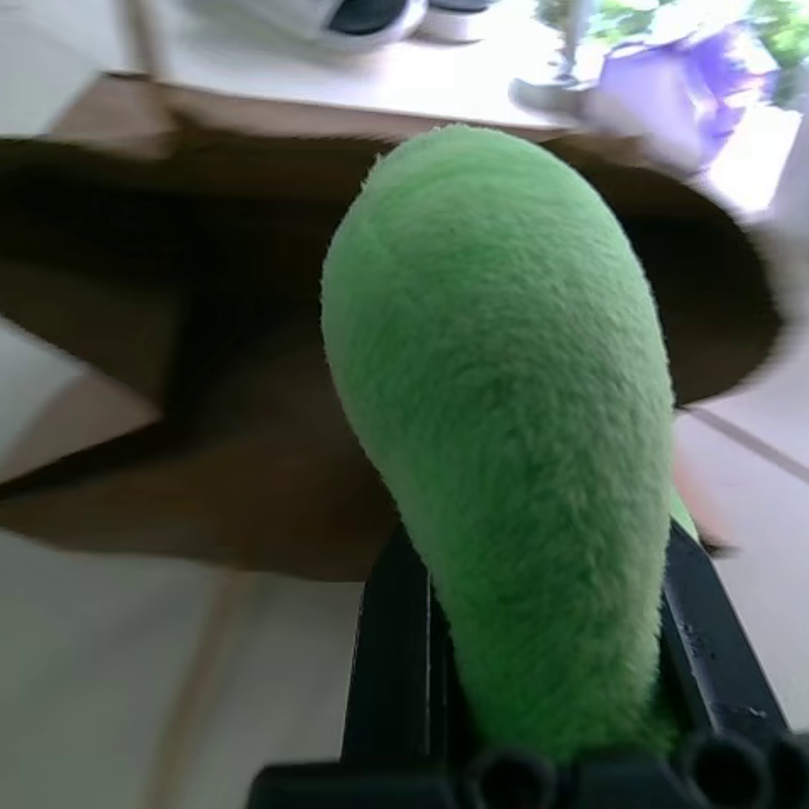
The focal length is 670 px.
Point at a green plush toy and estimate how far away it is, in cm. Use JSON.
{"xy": [493, 330], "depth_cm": 5.7}
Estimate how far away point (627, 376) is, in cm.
5.8
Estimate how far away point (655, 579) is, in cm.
6.1
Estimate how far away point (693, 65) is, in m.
0.43
